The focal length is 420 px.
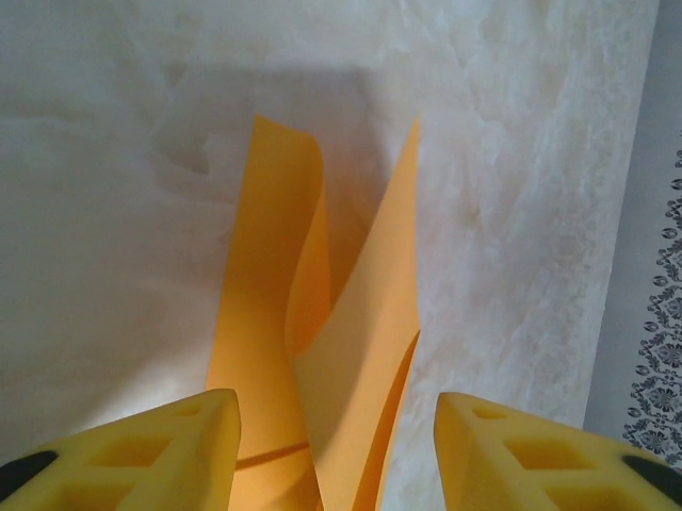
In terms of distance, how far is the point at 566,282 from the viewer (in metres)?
0.36

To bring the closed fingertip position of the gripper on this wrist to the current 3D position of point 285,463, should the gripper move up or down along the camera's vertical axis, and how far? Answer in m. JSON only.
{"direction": "down", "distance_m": 0.034}

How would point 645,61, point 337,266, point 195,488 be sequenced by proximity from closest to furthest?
point 195,488 → point 337,266 → point 645,61

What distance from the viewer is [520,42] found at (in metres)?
0.22

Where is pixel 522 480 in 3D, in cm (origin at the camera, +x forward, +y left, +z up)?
(5.8, -2.6, -3.1)

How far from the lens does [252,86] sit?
0.11 metres

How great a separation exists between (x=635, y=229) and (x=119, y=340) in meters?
0.61

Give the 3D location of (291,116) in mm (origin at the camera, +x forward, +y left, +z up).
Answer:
(119, 12, 41)

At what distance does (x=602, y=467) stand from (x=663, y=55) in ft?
2.03

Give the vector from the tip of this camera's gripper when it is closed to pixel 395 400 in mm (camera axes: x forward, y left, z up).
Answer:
(88, -26, -27)

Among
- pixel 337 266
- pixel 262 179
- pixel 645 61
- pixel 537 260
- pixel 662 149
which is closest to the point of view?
pixel 262 179

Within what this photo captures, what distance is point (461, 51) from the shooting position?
178 millimetres

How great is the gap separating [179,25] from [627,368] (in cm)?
64.6

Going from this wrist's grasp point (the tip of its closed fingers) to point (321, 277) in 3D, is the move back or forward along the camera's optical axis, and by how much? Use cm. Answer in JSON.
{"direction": "forward", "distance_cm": 4.4}

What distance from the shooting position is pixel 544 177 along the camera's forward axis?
0.28m

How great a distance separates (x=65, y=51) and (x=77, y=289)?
4.6 centimetres

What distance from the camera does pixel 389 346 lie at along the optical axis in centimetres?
16.4

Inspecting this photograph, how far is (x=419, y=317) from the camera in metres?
0.19

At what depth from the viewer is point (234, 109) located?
0.347 feet

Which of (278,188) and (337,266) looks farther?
(337,266)

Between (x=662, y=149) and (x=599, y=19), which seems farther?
(x=662, y=149)

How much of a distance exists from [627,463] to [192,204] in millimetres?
98

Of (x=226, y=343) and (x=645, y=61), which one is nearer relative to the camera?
(x=226, y=343)

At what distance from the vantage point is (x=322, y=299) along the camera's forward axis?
0.457ft

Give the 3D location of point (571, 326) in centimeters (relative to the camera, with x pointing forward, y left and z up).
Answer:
(39.9, -22.8, -6.4)

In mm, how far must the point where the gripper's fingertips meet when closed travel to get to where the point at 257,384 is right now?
39

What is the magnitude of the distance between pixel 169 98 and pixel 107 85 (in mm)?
13
